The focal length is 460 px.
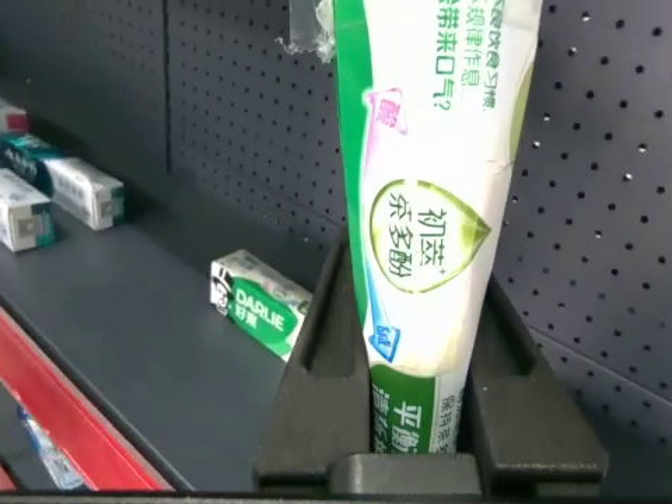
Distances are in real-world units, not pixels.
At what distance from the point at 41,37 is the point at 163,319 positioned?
64.9 centimetres

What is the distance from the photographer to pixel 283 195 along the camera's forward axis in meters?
0.581

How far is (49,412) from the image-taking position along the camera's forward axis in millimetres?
354

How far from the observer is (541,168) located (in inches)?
14.27

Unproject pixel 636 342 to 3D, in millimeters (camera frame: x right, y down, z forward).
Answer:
(252, 76, 361)

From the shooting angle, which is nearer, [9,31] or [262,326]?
[262,326]

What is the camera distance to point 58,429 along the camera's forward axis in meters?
0.347

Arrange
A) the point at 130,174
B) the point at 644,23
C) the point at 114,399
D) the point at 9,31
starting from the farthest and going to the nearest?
the point at 9,31, the point at 130,174, the point at 114,399, the point at 644,23

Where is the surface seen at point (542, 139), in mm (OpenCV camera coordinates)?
(167, -91, 354)

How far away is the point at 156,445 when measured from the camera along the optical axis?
1.102 ft

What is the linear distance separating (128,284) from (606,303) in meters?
0.450

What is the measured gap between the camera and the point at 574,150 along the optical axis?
342 millimetres

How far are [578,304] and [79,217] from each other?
0.538 metres

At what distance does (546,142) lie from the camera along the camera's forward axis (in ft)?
1.157

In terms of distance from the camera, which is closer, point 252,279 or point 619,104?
point 619,104

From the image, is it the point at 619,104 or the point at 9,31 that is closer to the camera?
the point at 619,104

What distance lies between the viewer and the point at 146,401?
1.203 feet

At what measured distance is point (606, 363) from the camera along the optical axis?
15.05 inches

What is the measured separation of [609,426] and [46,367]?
1.557 ft

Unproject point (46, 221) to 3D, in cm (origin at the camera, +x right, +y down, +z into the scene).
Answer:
(-29.3, -3.1, 48.5)

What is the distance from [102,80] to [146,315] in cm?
47.2

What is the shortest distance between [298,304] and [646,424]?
0.323 meters

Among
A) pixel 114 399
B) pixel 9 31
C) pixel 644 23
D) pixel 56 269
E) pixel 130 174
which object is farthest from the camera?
pixel 9 31
